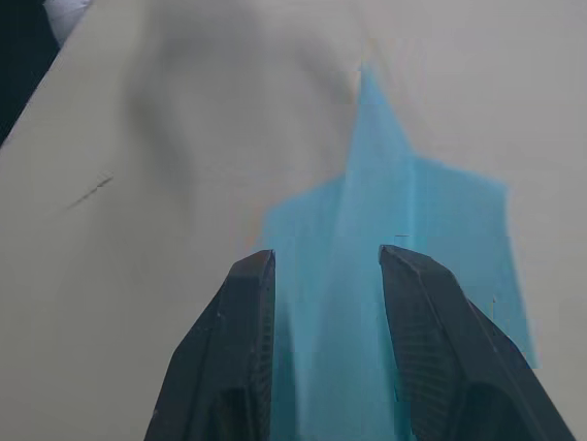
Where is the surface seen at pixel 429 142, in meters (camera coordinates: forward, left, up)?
(0.172, -0.058, 0.034)

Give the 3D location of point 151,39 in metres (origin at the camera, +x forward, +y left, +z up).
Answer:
(0.203, 0.072, 0.091)

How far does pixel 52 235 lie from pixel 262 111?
98 mm

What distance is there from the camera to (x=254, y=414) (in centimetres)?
6.4

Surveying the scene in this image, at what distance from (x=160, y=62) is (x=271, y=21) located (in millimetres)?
66

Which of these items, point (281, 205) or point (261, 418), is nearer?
point (261, 418)

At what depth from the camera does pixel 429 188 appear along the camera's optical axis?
0.497 feet

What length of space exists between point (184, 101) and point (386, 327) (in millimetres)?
136

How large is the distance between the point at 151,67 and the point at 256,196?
94 millimetres

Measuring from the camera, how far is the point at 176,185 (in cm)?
15.6

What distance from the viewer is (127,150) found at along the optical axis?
165mm

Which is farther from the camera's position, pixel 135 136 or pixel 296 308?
pixel 135 136

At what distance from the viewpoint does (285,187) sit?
6.08 inches

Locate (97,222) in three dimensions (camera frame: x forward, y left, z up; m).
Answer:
(0.145, 0.070, -0.001)

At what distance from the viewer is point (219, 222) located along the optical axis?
146 millimetres

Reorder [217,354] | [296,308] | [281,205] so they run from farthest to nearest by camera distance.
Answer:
[281,205] → [296,308] → [217,354]

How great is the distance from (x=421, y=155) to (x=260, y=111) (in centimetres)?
7.3

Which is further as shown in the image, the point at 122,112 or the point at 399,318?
the point at 122,112

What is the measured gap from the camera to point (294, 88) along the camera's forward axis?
0.190m

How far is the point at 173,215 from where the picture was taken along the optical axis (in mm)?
148

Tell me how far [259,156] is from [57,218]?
0.078 m

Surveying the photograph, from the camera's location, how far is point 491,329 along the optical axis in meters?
0.065

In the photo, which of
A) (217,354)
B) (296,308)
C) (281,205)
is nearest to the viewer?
(217,354)
